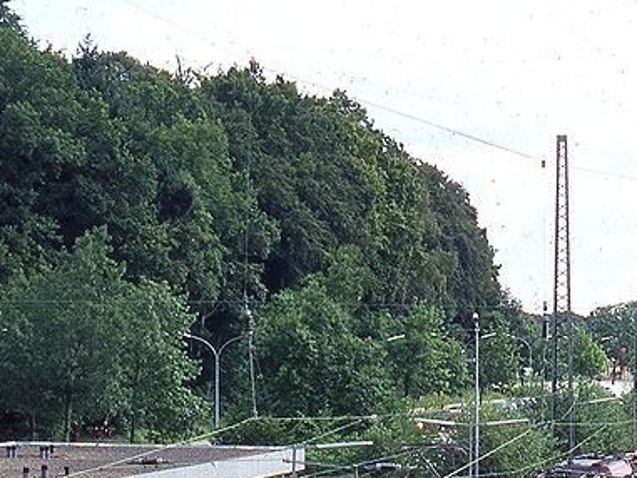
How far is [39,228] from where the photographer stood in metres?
70.0

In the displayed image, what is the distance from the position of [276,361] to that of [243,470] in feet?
67.0

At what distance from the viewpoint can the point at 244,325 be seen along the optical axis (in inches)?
3075

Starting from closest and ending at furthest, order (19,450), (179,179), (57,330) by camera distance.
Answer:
(19,450), (57,330), (179,179)

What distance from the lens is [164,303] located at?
202 feet

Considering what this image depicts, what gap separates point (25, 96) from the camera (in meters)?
73.5

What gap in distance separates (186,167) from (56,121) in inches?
378

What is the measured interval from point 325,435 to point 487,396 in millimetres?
12429

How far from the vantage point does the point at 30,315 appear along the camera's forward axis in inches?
2335

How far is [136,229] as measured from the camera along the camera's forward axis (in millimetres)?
73614

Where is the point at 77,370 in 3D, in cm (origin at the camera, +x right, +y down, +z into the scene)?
(-948, 519, 5731)

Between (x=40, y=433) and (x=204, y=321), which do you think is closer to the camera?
(x=40, y=433)

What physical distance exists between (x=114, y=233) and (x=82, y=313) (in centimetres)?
1697

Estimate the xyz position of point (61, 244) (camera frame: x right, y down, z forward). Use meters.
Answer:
(-12.77, 0.32, 72.54)

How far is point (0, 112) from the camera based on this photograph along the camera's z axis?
72.8 metres

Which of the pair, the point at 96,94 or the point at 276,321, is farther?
the point at 96,94

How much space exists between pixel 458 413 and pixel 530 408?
254cm

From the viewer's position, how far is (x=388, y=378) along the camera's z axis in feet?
194

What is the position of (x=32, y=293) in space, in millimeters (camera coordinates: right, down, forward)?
(-11853, 2277, 60577)

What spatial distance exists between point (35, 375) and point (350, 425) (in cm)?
1301

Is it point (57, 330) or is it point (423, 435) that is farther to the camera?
point (57, 330)

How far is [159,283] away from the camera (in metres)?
66.5

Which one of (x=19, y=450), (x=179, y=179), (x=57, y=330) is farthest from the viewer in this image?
(x=179, y=179)
